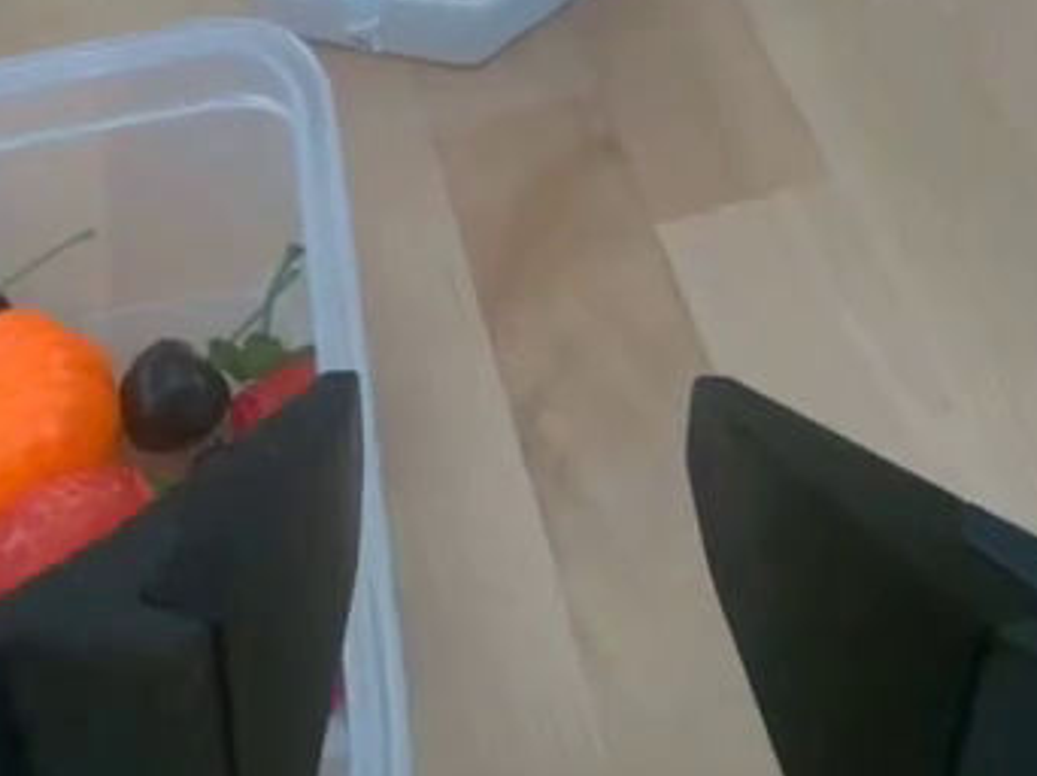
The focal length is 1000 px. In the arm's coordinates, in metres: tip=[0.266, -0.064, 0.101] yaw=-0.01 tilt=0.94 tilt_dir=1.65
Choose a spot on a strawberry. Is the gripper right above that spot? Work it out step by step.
Strawberry: pixel (74, 510)
Where the gripper would land: (549, 670)
Error right in the picture ≈ -0.085 m
Error up in the picture ≈ 0.022 m
Picture right, in the arm's axes = (cos(yaw), sin(yaw)) = (cos(-0.01), sin(-0.01)) = (1.000, -0.010)
Picture up, in the arm's axes = (-sin(yaw), cos(yaw)) = (0.010, 1.000)
Move = error right × picture right + error up × picture up = -0.085 × (1.000, -0.010) + 0.022 × (0.010, 1.000) = (-0.085, 0.023) m
New position = tip + move = (0.266, -0.064) + (-0.085, 0.023) = (0.181, -0.041) m
Length of the move = √((-0.085)² + 0.023²) = 0.088 m
Lined up (within 0.02 m)? 0.088 ≥ 0.02, so no
